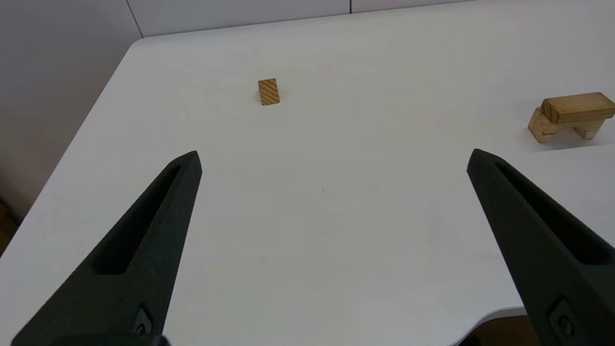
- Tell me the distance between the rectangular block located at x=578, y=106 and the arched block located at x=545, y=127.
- 3.5 cm
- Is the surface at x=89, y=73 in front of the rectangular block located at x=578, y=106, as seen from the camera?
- nope
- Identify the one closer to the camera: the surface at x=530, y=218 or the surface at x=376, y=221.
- the surface at x=530, y=218
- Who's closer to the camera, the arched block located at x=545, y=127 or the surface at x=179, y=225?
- the surface at x=179, y=225
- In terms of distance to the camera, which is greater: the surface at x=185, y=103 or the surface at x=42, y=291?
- the surface at x=185, y=103
